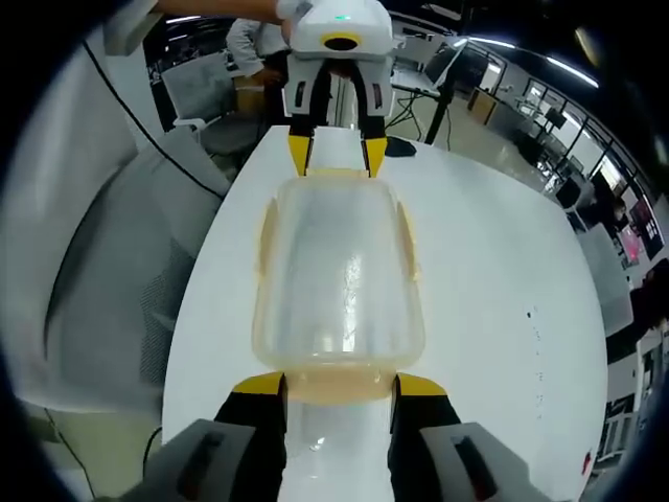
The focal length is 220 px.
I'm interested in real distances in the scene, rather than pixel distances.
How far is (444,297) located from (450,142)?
8.764 feet

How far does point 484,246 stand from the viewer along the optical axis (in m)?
0.359

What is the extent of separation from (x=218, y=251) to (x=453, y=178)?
0.531 metres

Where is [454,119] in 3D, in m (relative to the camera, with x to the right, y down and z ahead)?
(1.965, -2.452, 2.666)

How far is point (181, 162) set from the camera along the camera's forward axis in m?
0.271

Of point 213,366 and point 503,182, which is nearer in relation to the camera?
point 213,366

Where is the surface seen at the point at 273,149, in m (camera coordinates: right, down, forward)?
(-0.146, -0.274, 0.445)

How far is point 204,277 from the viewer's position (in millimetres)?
281

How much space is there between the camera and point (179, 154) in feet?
0.862

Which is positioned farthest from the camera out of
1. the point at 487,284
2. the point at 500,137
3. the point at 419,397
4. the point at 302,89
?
the point at 500,137

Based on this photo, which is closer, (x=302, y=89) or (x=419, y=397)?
(x=419, y=397)

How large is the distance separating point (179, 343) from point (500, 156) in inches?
149.37

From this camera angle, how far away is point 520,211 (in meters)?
0.447

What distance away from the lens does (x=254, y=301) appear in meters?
0.273

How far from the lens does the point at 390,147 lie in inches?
17.96

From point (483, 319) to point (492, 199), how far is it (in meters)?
0.349

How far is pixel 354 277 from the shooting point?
20.4 cm
